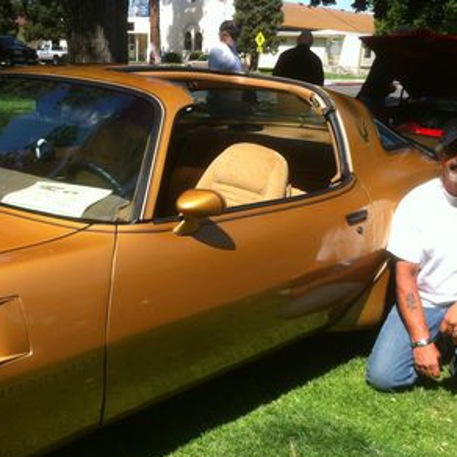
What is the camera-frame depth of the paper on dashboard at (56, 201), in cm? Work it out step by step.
Edges: (1, 202), (112, 191)
Actual span across the line of sight ≈ 40.1 cm
Span in the image = √((112 − 1)² + (202 − 191)²) = 112 px
Focal length ≈ 700 px
Depth = focal length × actual span ÷ span in the image = 700 × 40.1 ÷ 112 = 250.6 cm
